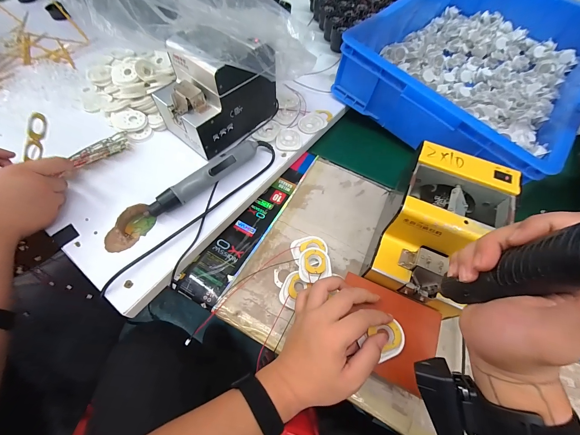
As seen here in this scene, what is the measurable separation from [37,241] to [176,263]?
362 millimetres

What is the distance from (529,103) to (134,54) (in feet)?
2.92

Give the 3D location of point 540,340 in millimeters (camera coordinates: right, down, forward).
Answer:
(146, 71, 150)

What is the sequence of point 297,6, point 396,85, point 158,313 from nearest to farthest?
point 396,85, point 297,6, point 158,313

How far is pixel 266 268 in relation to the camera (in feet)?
1.32

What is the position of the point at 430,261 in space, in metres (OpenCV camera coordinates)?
(0.170, 0.053, 0.311)

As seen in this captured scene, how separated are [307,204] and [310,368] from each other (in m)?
0.27

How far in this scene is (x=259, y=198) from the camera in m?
0.48

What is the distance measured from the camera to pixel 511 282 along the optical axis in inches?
7.25

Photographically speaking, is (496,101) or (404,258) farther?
(496,101)

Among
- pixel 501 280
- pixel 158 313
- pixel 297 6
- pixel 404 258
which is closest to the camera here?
pixel 501 280

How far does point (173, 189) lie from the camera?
402 mm

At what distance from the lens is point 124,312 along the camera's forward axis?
346mm

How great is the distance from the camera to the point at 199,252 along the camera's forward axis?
409mm

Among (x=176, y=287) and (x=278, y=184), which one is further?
(x=278, y=184)

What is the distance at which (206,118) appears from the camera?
41.6cm

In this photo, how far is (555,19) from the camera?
0.66m

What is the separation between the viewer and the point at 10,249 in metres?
0.35

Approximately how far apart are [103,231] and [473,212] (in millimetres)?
560

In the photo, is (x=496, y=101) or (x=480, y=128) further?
(x=496, y=101)

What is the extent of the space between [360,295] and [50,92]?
721 mm

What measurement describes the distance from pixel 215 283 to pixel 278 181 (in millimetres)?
220

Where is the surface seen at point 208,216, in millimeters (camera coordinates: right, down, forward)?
(-133, -2, 420)
